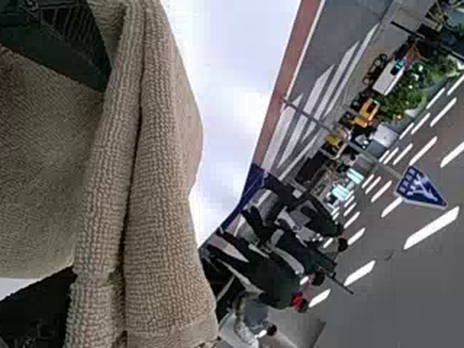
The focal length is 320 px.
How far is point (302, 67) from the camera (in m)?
3.38
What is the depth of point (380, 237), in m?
6.24
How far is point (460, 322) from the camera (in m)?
3.02
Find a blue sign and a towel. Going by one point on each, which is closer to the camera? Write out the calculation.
Blue sign: at (416, 190), depth ≈ 304.0 cm
Towel: at (118, 215), depth ≈ 14.6 cm
Comparison: 14.6 < 304.0
Answer: towel
